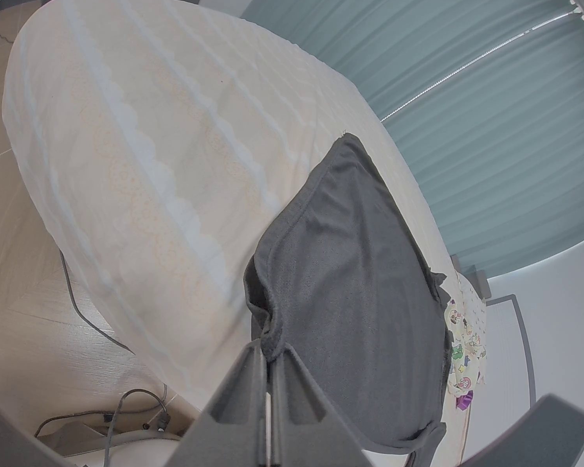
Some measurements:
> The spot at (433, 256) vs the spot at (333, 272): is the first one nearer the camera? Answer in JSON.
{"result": false}
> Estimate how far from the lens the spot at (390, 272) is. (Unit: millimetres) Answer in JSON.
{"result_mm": 289}
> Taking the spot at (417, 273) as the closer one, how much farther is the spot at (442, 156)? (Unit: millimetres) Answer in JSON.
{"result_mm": 917}
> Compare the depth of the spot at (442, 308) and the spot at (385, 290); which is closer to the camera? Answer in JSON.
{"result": "spot at (385, 290)"}
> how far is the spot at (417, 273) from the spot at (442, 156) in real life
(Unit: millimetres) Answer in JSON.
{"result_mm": 1432}
